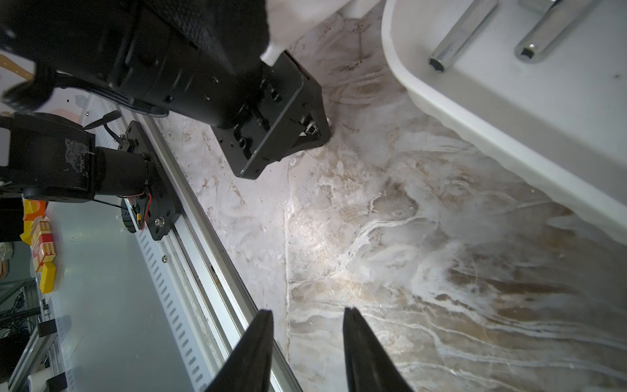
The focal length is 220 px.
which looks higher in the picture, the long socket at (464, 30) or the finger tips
The long socket at (464, 30).
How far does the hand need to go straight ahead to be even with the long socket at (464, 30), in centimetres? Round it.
Roughly 13 centimetres.
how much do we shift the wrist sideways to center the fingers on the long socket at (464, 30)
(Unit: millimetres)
Right 112 millimetres.
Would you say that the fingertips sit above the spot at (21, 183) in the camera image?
No.
